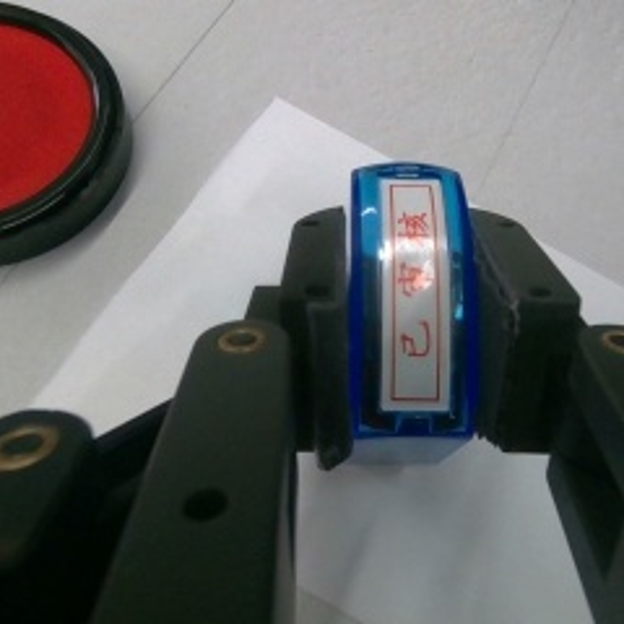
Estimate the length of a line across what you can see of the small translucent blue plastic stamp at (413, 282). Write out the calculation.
Real size: about 5.8 cm
Opposite edges: (413, 165), (413, 461)
Apparent size = 461 - 165 = 296 px
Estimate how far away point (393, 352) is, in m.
0.100
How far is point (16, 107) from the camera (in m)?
0.135
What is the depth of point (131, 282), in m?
0.137
